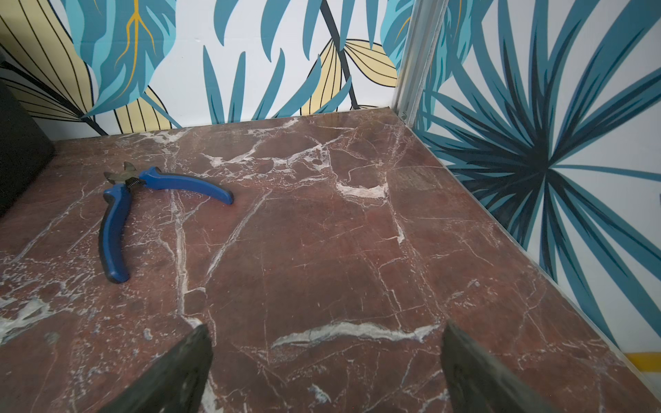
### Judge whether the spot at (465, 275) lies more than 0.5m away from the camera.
no

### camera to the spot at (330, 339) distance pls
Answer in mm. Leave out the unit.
179

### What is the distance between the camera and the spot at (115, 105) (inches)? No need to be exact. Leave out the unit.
14

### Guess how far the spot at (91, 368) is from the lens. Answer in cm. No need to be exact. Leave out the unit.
16

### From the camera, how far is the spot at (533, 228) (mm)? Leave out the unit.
284

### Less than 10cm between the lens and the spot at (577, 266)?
no

